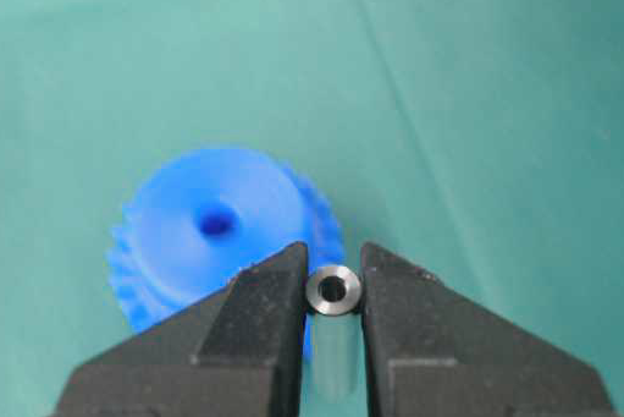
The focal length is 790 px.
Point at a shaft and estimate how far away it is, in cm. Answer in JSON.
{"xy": [332, 290], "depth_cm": 14.6}
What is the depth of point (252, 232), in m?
0.255
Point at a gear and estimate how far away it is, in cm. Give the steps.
Position in the image: (191, 241)
Endpoints: (109, 260), (318, 189)
Apparent span = sqrt((318 - 109)**2 + (260 - 189)**2) = 221 px
True span ~ 7.6 cm
Distance from the camera = focal length * true span / apparent span = 790 * 7.6 / 221 = 27.2 cm
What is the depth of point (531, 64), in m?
0.348
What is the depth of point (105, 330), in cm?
28.7
